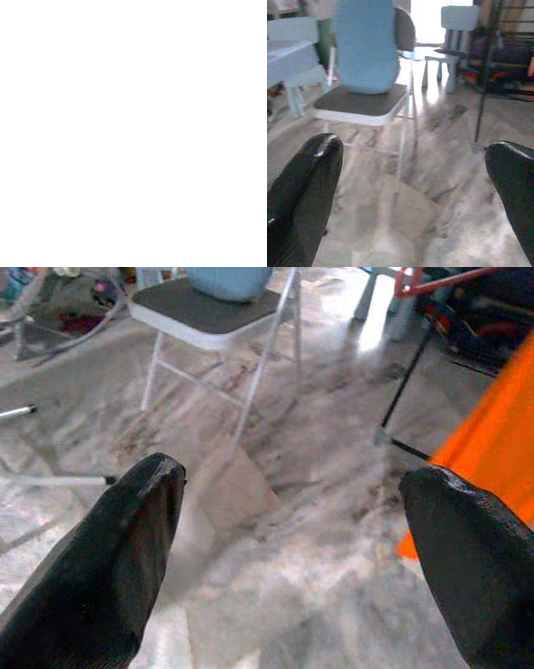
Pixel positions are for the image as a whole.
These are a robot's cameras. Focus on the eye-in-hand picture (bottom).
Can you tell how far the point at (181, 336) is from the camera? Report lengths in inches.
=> Around 33.9 inches.
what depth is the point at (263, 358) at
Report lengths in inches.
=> Around 38.1 inches.
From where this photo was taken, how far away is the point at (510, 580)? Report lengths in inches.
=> Around 2.4 inches.
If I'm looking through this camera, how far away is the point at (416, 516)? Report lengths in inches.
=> Around 3.7 inches.
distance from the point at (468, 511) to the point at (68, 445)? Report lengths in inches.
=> Around 49.4 inches.
